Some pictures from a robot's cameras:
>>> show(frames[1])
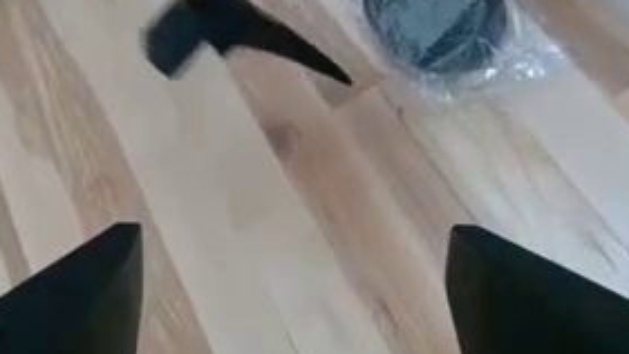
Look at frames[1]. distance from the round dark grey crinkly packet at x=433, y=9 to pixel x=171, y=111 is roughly 18.5 centimetres
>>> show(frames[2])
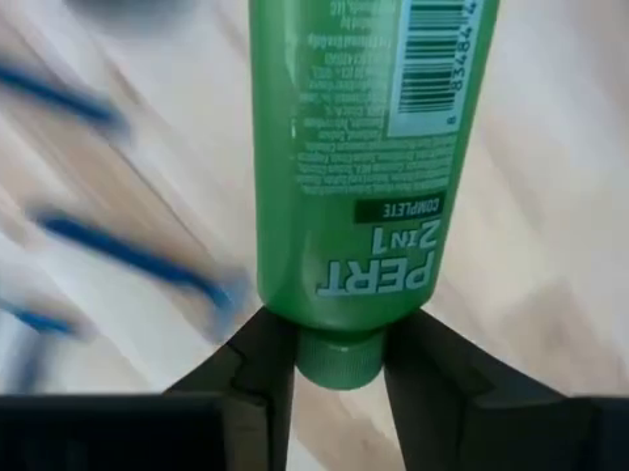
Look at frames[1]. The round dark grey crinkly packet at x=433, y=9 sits 46.6 centimetres from the camera.
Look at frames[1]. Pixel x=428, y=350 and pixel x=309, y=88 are 17.7 centimetres apart.
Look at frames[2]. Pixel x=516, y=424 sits 4.9 centimetres from the camera.
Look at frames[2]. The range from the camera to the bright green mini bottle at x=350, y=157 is 7.0 centimetres.
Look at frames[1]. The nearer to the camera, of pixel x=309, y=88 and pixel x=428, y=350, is pixel x=428, y=350.
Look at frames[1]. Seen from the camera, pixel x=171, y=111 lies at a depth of 48.7 centimetres.
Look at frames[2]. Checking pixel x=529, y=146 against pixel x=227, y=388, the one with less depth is pixel x=227, y=388.
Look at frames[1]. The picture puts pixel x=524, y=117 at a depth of 43.3 centimetres.
